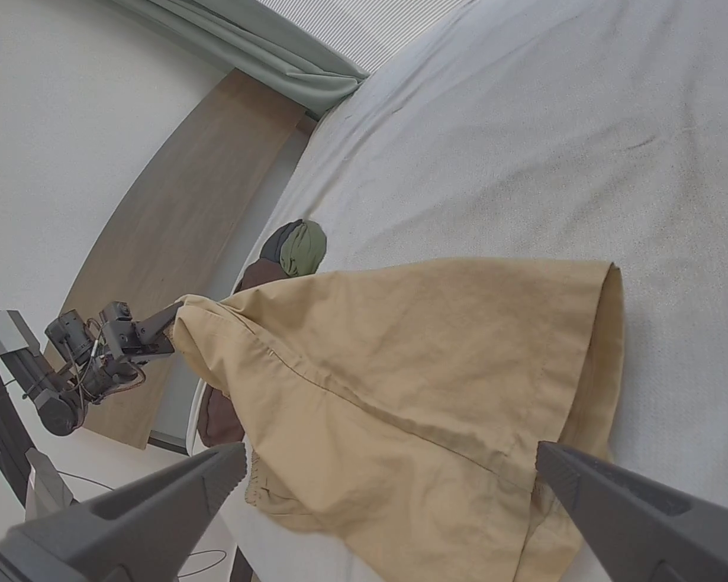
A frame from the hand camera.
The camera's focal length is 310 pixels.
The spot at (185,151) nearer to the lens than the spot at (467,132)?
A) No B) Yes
A
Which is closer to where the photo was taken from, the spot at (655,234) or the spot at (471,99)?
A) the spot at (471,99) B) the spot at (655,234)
B
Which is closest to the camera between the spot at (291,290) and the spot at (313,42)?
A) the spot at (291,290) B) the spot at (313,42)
A
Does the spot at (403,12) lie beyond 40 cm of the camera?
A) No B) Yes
B
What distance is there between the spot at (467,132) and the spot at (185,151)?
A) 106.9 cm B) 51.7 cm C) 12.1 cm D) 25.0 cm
A
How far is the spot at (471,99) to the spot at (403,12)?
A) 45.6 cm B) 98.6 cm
B
